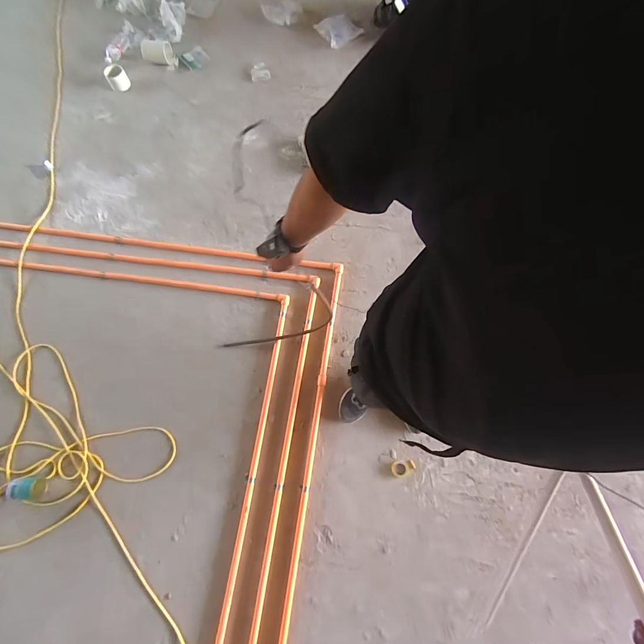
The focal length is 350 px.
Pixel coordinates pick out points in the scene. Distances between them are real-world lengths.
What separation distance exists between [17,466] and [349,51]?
9.006 feet

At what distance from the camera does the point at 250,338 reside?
5.086 feet

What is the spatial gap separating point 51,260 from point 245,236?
0.923m

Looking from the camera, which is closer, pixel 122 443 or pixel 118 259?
pixel 122 443

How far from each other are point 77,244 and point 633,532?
2624mm

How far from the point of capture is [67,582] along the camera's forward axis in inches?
48.39

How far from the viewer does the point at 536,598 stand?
1217 millimetres

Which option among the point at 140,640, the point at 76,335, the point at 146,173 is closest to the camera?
the point at 140,640

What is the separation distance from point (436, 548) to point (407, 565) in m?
0.125

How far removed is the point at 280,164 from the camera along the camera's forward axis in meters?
1.839

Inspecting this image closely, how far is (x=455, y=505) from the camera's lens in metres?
1.327

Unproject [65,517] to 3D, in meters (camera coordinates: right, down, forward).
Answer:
(-0.976, 0.745, 1.323)

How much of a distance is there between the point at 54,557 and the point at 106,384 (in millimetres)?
630

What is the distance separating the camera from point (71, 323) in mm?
1578

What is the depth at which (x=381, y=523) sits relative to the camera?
1.326 m

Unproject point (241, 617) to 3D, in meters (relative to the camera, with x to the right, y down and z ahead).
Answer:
(-0.287, 1.056, 1.243)

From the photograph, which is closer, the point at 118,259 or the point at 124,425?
the point at 124,425

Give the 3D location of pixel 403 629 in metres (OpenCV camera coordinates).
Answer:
(0.285, 1.076, 1.219)

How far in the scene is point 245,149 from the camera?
1818mm

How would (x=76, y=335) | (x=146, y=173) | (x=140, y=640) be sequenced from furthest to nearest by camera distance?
(x=146, y=173) → (x=76, y=335) → (x=140, y=640)

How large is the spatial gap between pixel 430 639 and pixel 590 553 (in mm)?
651

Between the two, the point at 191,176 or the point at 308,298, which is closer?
the point at 308,298

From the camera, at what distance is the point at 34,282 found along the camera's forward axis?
1.632 meters
